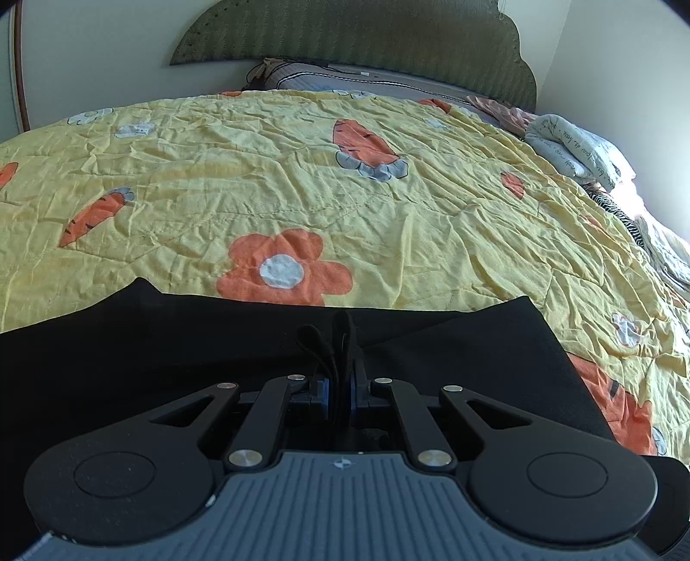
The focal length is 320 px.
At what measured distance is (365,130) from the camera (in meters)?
0.485

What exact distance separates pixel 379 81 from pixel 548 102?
1541 millimetres

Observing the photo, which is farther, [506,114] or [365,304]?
[506,114]

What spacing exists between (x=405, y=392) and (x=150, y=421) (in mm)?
72

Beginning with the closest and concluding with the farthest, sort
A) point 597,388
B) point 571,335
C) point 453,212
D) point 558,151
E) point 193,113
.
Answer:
point 597,388, point 571,335, point 453,212, point 193,113, point 558,151

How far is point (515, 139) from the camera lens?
700 millimetres

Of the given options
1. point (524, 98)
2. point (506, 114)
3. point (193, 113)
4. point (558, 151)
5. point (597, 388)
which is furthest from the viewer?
point (524, 98)

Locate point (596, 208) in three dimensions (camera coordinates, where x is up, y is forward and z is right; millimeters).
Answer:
(190, 561, 601)

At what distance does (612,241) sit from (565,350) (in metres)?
0.319

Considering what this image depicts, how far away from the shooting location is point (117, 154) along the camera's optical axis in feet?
1.072

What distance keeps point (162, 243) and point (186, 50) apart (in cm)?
120.7

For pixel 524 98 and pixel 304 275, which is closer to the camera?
pixel 304 275

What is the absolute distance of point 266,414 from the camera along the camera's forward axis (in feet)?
0.250

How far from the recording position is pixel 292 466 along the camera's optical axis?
0.186 feet

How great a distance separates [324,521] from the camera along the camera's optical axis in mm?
43

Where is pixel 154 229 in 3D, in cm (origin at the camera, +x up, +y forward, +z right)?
(5.2, 24.7, -16.4)

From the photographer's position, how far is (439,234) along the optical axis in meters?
0.308

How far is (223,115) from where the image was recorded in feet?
1.493

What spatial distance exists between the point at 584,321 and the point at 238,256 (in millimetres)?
347

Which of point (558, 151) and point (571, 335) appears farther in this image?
point (558, 151)

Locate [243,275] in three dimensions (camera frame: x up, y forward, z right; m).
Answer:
(0.010, 0.232, -0.072)

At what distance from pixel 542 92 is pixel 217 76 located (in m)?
2.097

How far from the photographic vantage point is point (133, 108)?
460mm
